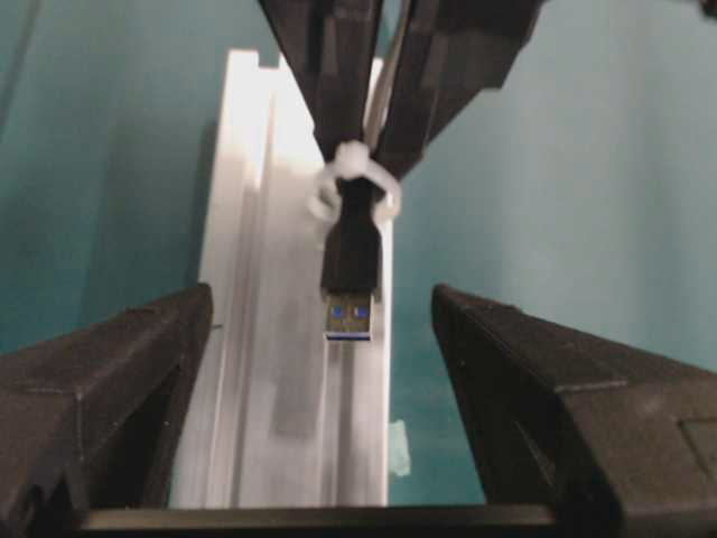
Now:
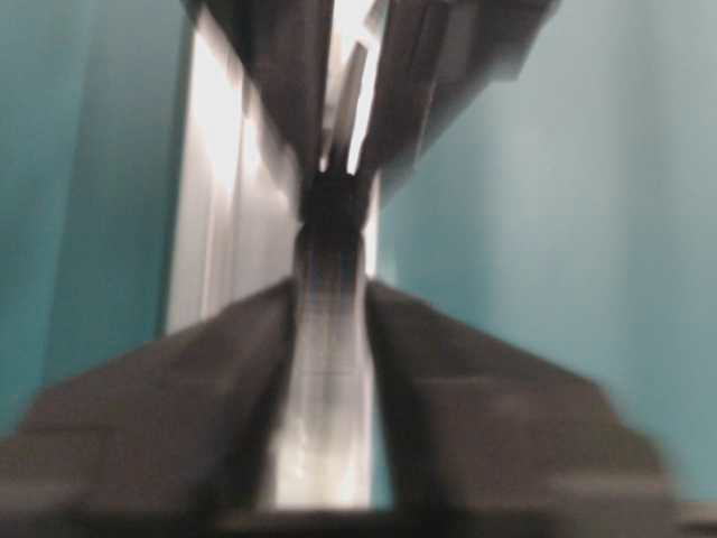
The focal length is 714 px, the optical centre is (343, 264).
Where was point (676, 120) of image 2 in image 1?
[677, 280]
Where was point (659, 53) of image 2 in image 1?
[657, 214]
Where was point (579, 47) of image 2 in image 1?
[579, 209]
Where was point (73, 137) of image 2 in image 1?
[81, 294]
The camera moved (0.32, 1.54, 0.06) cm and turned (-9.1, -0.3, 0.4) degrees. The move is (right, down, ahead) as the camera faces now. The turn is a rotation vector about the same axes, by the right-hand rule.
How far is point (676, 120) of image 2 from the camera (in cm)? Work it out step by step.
In image 1: (677, 280)
Lens distortion: small
With the camera's turn undone = (677, 280) rotated by (9.1, 0.3, -0.4) degrees = (684, 163)
Disparity in y = 163 - 120 = 43 px
Pixels from centre = 163 - 264 = -101 px
Depth = (focal length * move down - pixels from centre * move ahead) / disparity = (714 * 1.54 - (-101) * 0.06) / 43 = (1099.56 - (-6.06)) / 43 = 1105.62 / 43 = 25.7 cm
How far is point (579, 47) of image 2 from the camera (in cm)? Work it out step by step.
In image 1: (579, 209)
Lens distortion: small
With the camera's turn undone = (579, 209) rotated by (9.1, 0.3, -0.4) degrees = (588, 91)
Disparity in y = 91 - 47 = 44 px
Pixels from centre = 91 - 264 = -173 px
Depth = (focal length * move down - pixels from centre * move ahead) / disparity = (714 * 1.54 - (-173) * 0.06) / 44 = (1099.56 - (-10.38)) / 44 = 1109.94 / 44 = 25.2 cm
